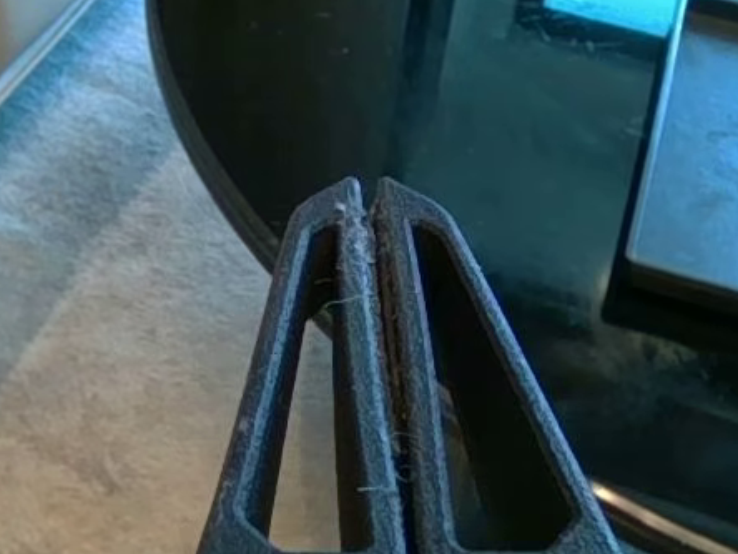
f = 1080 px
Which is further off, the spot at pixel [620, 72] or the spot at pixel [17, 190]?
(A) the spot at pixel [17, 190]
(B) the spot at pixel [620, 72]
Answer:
(A) the spot at pixel [17, 190]
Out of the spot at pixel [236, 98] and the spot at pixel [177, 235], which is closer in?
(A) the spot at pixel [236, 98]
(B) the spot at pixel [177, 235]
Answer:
(A) the spot at pixel [236, 98]
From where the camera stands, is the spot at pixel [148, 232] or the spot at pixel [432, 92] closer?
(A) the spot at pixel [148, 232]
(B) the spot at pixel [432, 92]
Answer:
(B) the spot at pixel [432, 92]
